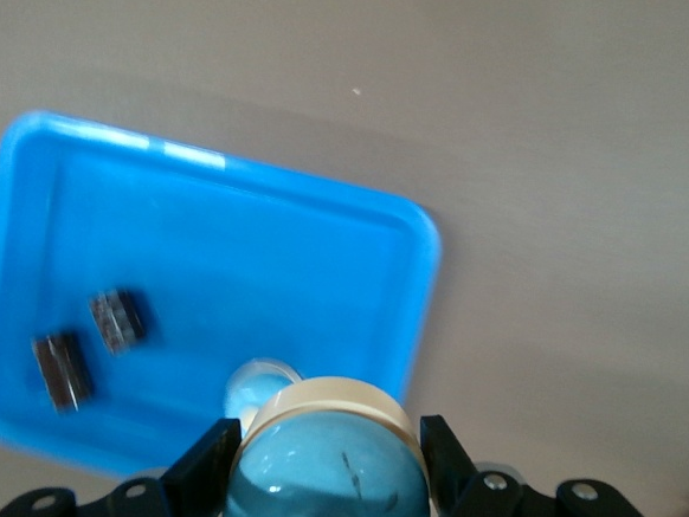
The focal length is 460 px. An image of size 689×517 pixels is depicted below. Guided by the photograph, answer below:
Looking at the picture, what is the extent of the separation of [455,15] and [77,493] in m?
0.502

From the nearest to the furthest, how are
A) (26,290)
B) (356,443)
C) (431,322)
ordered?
(356,443), (431,322), (26,290)

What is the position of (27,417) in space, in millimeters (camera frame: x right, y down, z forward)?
(-266, 134, 389)

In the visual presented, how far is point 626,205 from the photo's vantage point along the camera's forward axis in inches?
12.81

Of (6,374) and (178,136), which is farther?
(6,374)

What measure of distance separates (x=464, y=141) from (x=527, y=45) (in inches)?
3.11

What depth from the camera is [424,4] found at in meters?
0.327

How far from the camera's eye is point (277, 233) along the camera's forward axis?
35.5cm

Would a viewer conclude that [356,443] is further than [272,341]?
No

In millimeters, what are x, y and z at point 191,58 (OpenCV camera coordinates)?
(-116, -151, 351)

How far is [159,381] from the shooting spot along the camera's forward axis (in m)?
0.383

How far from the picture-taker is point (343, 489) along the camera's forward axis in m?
0.112

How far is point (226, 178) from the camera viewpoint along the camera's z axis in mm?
348

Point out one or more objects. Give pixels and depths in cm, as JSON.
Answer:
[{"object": "blue bell", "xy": [329, 477], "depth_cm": 11.3}]

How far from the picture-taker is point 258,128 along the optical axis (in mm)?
351

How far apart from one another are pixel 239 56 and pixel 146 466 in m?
0.331

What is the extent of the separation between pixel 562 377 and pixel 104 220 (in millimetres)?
381

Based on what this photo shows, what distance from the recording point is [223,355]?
373mm
